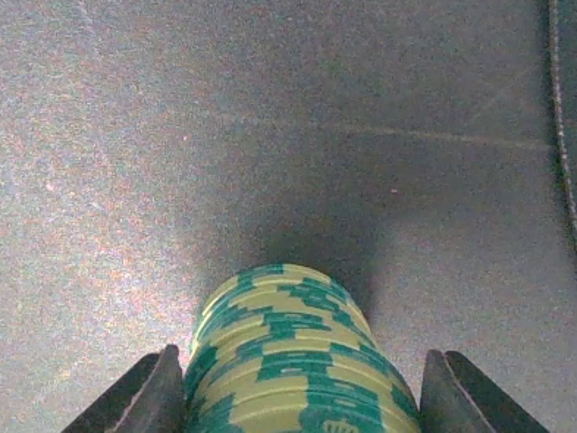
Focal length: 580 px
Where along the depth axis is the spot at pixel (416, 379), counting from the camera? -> about 13.7 centimetres
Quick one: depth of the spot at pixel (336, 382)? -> about 8.3 centimetres
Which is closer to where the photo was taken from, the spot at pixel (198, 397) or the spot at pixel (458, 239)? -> the spot at pixel (198, 397)
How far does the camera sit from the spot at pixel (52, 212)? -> about 12.5 centimetres
